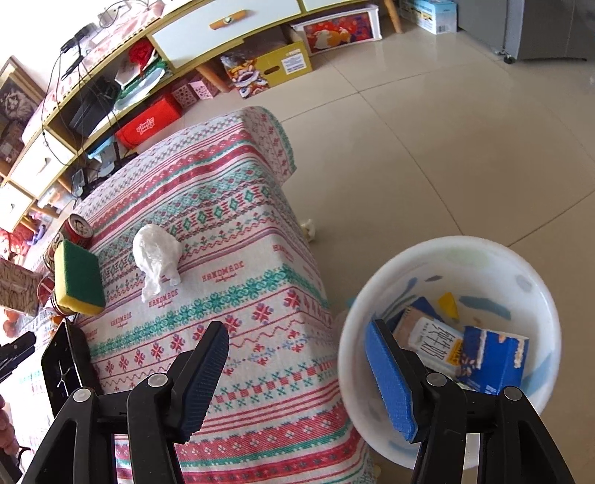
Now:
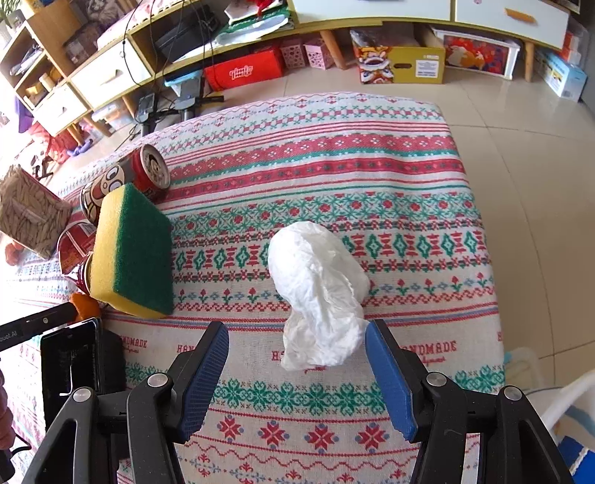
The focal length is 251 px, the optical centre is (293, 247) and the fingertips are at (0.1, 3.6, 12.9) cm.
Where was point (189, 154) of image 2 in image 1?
[99, 211]
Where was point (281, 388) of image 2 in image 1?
[155, 321]
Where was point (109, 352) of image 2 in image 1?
[78, 342]
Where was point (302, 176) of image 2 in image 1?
[153, 200]
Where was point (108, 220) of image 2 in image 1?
[59, 262]
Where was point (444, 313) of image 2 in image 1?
[233, 246]
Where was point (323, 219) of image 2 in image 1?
[163, 220]
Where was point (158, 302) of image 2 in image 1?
[94, 299]
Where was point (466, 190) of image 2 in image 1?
[249, 163]
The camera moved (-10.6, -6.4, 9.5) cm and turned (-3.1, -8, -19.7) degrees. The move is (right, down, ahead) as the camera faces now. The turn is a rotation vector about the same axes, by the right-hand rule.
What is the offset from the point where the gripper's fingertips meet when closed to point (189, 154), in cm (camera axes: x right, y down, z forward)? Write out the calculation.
In image 1: (99, 211)
Lens distortion: too large to triangulate
Depth by eye ≈ 23.7 cm
Right of the camera ≈ -11.0 cm
Down from the camera ≈ -9.9 cm
Offset = (right, down, depth) - fingertips = (-11.0, -9.9, 23.7) - (0.1, 3.6, 12.9) = (-11.1, -13.5, 10.8) cm
Between the fingers? no
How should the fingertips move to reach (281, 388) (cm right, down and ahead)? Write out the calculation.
In image 1: (155, 321)
Lens distortion: too large to triangulate
Depth by eye ≈ 12.3 cm
Right of the camera ≈ -0.7 cm
Down from the camera ≈ 7.8 cm
Offset = (right, down, depth) - fingertips = (-0.7, 7.8, 12.3) - (0.1, 3.6, 12.9) = (-0.8, 4.2, -0.6) cm
Between the fingers? no
